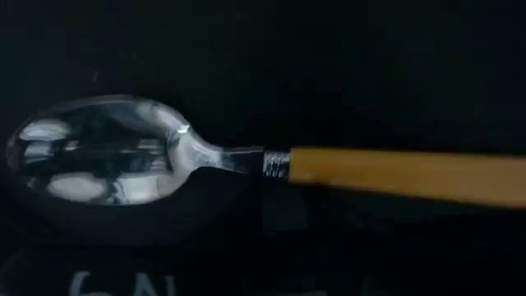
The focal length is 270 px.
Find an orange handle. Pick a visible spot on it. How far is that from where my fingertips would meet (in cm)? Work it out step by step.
Where the fingertips would meet: pixel (289, 197), depth ≈ 11.0 cm
Orange handle: pixel (472, 179), depth ≈ 9.4 cm
Ahead = object depth − fingertip depth = 9.4 − 11.0 = -1.6 cm
Right of the fingertips ≈ 6.4 cm
Down from the fingertips ≈ -0.9 cm
Total distance = √(ahead² + right² + down²) = √((-1.6)² + 6.4² + (-0.9)²) = 6.7 cm
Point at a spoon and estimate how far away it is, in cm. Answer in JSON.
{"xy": [108, 149], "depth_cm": 11.1}
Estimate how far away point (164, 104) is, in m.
0.108
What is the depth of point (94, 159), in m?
0.112
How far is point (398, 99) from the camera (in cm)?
10.4
